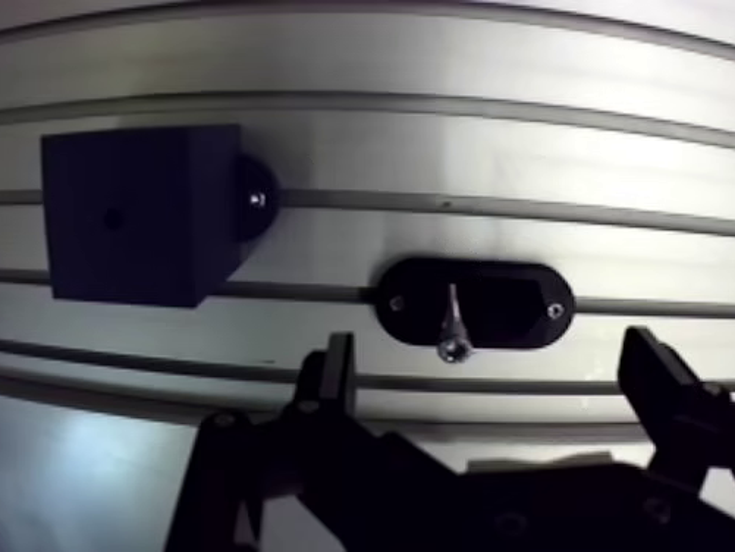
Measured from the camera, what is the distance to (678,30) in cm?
24.4

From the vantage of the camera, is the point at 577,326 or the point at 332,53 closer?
the point at 332,53

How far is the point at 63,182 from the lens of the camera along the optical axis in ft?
0.708

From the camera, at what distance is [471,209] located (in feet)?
0.931

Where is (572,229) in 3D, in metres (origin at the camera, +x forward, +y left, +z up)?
(0.278, -0.106, 0.024)

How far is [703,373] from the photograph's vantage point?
0.295 metres

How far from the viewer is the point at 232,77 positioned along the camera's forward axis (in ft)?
0.876

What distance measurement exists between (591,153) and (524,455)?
0.173 meters

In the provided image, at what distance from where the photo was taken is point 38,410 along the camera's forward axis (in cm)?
32.0

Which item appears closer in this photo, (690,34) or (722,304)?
(690,34)

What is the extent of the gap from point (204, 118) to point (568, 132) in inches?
7.31

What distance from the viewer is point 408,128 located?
0.270m

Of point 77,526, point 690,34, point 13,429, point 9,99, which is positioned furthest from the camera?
point 77,526

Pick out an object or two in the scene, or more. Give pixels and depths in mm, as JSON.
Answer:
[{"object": "dark square block", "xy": [140, 213], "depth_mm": 218}, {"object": "black oval holder", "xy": [473, 301], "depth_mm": 280}, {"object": "slotted table", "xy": [681, 160], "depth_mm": 263}]

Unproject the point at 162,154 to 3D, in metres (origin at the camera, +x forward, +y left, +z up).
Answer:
(0.211, 0.082, 0.048)

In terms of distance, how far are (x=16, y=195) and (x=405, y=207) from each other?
23.7 cm

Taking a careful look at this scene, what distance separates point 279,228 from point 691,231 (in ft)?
0.741

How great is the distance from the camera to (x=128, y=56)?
0.266m
